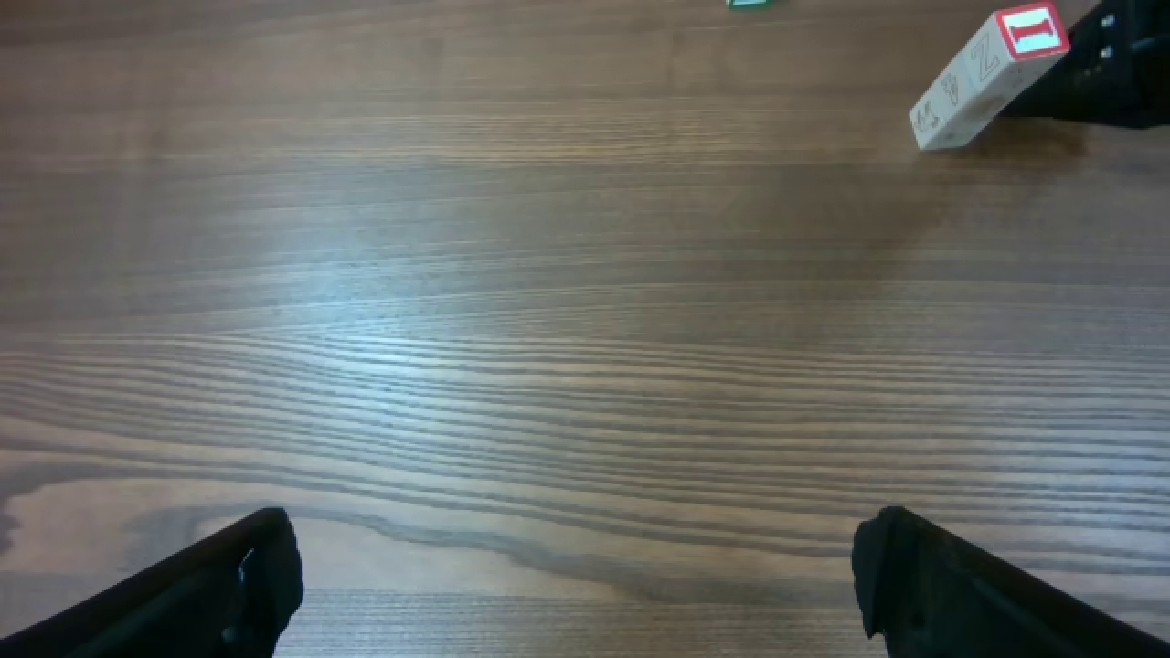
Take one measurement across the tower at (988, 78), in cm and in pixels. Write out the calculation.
Actual size ≈ 3.9 cm
Opposite edges: (962, 49), (1010, 102)
Size in the image = √((1010 - 962)² + (102 - 49)²) = 72 px
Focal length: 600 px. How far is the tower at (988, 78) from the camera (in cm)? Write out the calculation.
Depth = focal length · actual size / size in the image = 600 · 3.9 / 72 = 32.5 cm
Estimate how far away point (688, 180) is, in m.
0.39
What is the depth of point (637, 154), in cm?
39.3
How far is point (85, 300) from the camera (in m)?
0.40
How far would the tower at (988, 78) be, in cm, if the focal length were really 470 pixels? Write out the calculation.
Depth = focal length · actual size / size in the image = 470 · 3.9 / 72 = 25.5 cm
